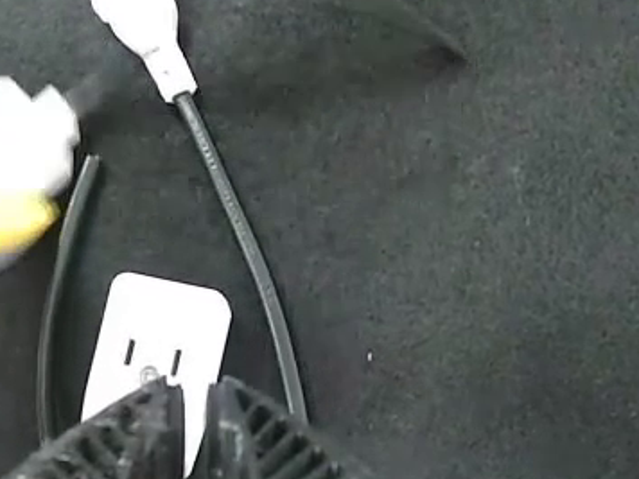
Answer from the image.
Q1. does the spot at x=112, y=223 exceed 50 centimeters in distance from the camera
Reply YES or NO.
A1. NO

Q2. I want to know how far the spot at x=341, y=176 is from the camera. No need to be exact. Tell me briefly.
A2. 22 centimeters, roughly.

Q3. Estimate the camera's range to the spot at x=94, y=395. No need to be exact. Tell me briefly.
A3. About 20 centimeters from the camera.

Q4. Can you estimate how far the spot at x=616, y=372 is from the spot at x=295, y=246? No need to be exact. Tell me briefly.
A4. Straight line: 8 centimeters.

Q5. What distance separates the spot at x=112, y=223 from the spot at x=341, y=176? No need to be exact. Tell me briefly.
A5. About 6 centimeters apart.

